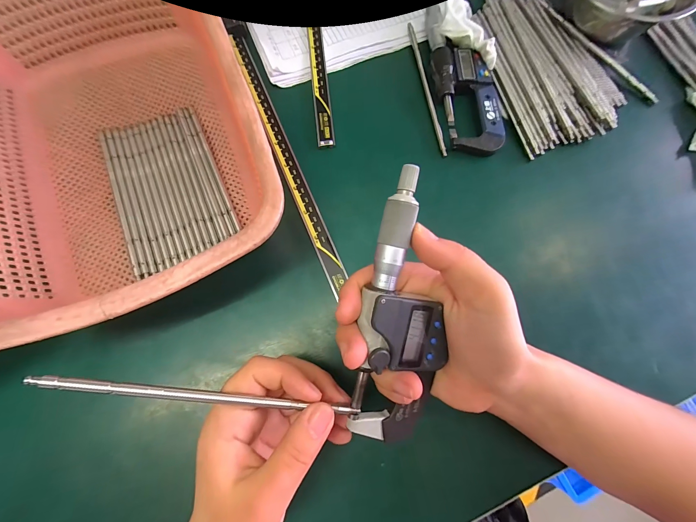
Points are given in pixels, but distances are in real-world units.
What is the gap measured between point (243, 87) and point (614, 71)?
35.6cm

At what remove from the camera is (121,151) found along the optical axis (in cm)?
27.0

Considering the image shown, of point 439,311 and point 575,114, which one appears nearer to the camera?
point 439,311

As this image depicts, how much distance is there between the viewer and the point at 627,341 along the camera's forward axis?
240mm

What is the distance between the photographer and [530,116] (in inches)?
10.90

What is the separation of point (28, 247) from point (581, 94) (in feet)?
1.625

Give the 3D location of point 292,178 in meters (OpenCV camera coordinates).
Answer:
(-0.051, -0.075, 0.268)

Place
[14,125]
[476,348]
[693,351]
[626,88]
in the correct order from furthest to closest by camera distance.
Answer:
[626,88] → [14,125] → [693,351] → [476,348]

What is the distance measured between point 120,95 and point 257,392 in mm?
312

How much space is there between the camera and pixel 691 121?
0.283 m

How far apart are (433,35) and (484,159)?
0.453ft

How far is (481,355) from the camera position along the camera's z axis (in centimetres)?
15.2

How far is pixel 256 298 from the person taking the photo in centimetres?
25.3

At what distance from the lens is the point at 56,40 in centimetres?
26.8

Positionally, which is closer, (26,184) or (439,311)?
(439,311)

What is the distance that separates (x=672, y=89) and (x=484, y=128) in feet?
0.670

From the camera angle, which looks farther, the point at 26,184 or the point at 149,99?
the point at 149,99

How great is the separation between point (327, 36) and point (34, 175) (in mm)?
306

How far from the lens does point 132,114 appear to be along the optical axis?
0.283m

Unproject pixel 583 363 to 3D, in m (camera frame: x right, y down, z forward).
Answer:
(0.193, 0.084, 0.241)

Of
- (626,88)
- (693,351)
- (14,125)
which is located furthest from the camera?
(626,88)

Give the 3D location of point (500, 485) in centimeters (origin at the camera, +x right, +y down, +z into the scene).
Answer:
(11.3, 16.7, 21.7)

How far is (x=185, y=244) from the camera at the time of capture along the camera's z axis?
0.249 metres
